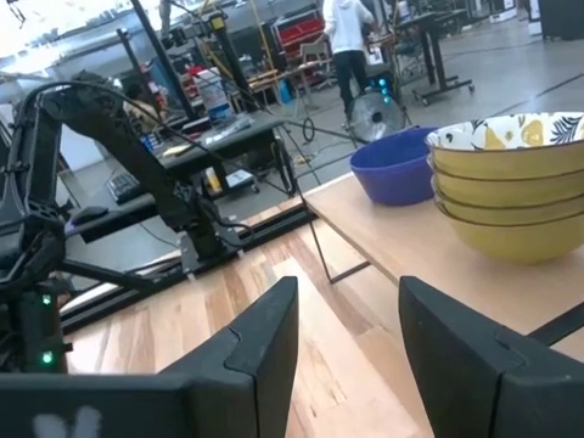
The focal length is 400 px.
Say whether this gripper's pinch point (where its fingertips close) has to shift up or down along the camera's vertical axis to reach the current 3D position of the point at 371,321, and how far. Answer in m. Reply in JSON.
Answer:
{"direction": "down", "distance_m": 0.111}

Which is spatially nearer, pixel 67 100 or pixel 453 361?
pixel 453 361

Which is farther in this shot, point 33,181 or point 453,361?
point 33,181

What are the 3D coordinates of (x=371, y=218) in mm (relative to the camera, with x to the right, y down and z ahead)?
(86, -1, 419)

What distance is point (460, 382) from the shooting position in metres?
0.070

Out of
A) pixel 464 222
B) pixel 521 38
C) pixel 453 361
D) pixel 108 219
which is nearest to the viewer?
pixel 453 361

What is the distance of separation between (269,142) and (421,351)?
49.44 inches

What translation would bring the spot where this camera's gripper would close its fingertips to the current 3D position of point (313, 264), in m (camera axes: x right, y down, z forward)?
(0.021, 0.059, 0.563)

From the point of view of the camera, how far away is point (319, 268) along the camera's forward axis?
0.653m

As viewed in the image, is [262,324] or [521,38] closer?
[262,324]

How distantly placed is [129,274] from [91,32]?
13.966 feet

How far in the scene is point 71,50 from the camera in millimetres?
4137

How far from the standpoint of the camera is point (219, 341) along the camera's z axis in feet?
0.229

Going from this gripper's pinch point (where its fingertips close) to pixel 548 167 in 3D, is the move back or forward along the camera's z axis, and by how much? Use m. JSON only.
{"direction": "forward", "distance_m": 0.098}

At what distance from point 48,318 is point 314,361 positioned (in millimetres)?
299

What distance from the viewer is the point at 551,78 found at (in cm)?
354.6

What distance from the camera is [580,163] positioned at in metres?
0.205

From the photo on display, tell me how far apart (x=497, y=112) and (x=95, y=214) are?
3226mm

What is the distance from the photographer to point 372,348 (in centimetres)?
45.3

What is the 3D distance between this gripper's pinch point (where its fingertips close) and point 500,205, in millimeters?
163

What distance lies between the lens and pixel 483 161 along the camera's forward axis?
222 mm

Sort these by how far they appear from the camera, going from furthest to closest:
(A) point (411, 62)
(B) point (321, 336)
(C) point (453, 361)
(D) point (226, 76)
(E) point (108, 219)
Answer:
(A) point (411, 62) > (D) point (226, 76) > (E) point (108, 219) > (B) point (321, 336) > (C) point (453, 361)

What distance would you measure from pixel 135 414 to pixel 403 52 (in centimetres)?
484.4

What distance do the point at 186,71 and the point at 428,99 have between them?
324.7cm

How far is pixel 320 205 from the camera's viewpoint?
501 mm

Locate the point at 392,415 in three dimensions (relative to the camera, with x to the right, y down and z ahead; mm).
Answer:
(95, 185, 363)

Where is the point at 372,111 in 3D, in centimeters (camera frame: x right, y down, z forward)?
(74.1, -98.1, 356.8)
